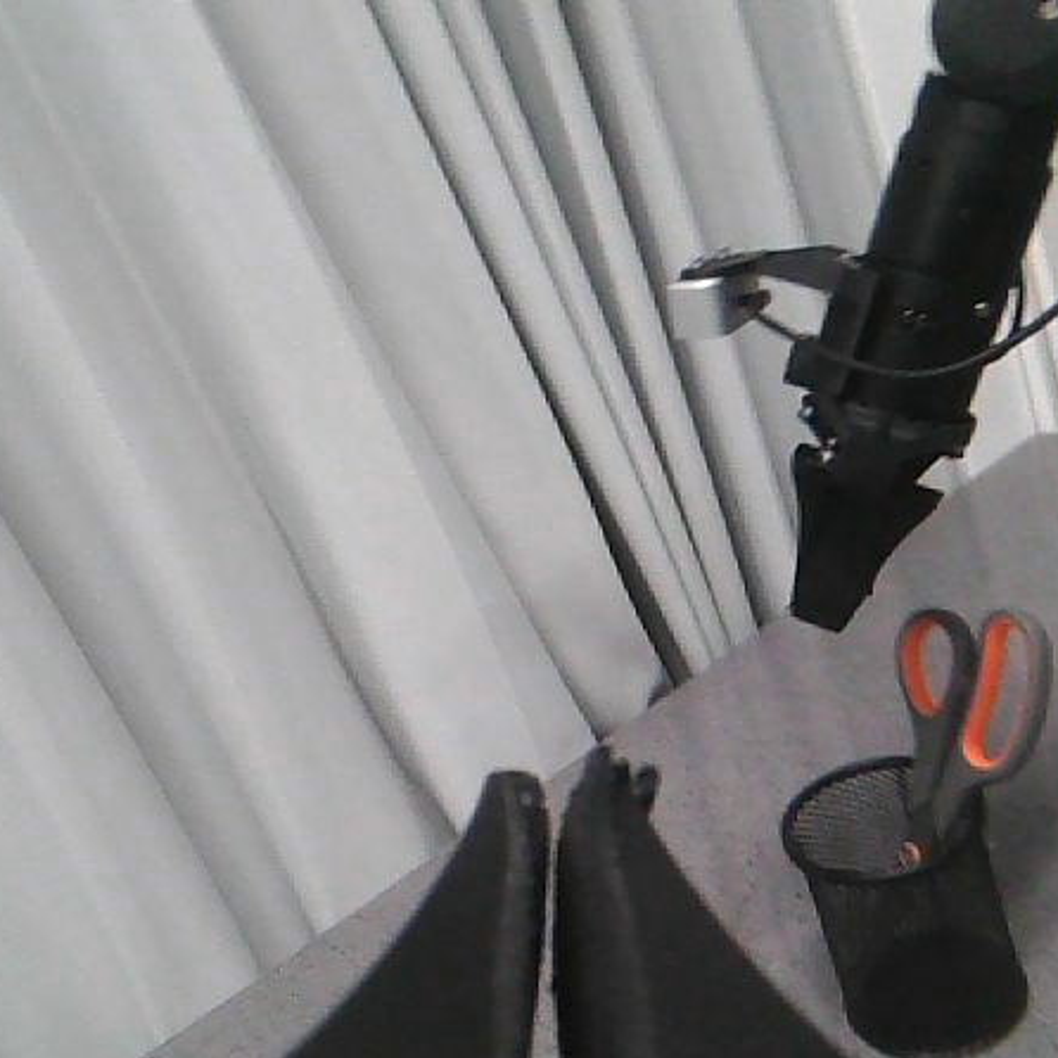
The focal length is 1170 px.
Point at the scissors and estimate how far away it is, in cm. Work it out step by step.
Position in the image: (957, 760)
Edges: (913, 737), (1037, 735)
Size in the image = sqrt((1037 - 913)^2 + (737 - 735)^2) = 124 px
Actual size ≈ 5.6 cm
Distance = focal length * actual size / size in the image = 1170 * 5.6 / 124 = 52.8 cm
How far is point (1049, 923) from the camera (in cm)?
55.6
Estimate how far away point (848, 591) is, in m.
0.456
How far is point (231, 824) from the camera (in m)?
0.723
